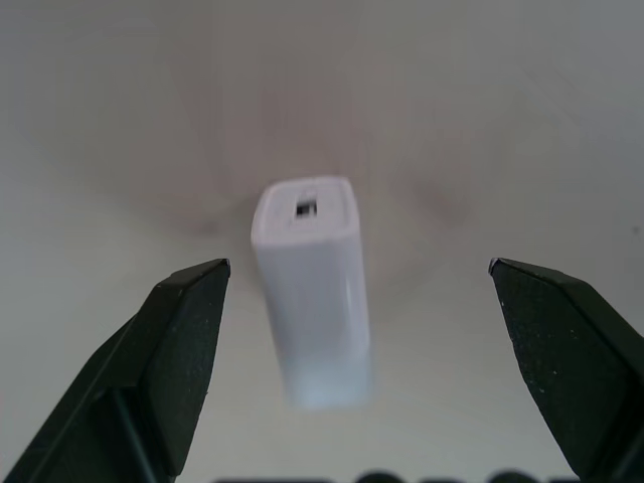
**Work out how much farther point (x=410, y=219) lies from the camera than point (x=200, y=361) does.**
42 mm

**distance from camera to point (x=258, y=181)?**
119 mm

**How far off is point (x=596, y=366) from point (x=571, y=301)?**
12 mm

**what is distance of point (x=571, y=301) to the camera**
72 mm

